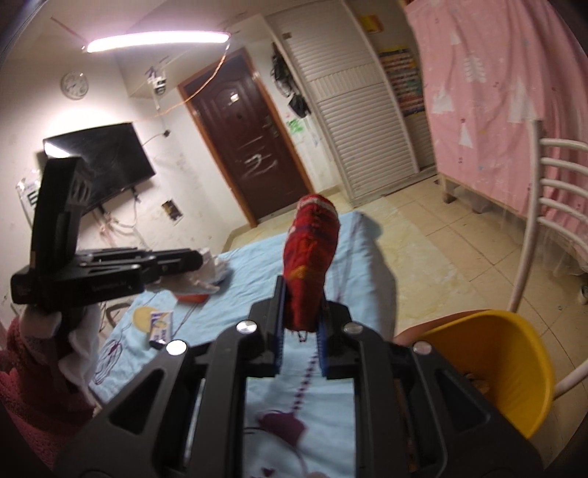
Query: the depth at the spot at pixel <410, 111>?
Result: ~172.5 cm
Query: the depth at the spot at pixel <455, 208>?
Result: ~138.9 cm
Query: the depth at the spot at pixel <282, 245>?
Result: ~38.9 cm
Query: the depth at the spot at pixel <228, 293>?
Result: ~33.8 cm
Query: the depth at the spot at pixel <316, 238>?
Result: ~10.4 cm
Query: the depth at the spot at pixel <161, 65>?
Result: ~134.1 cm
